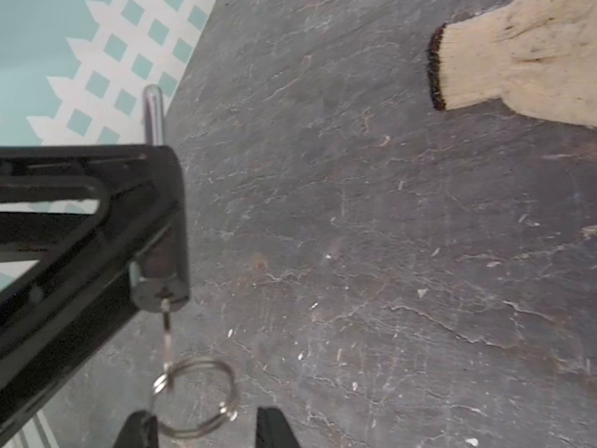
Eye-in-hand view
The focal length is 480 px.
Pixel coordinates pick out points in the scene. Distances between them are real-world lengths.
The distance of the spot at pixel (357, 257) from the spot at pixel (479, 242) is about 80 mm.
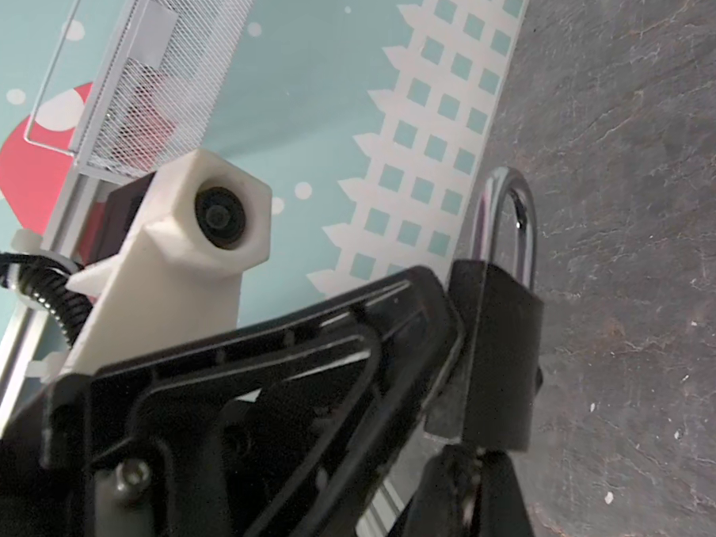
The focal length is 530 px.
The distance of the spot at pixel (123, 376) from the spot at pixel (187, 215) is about 57 mm.
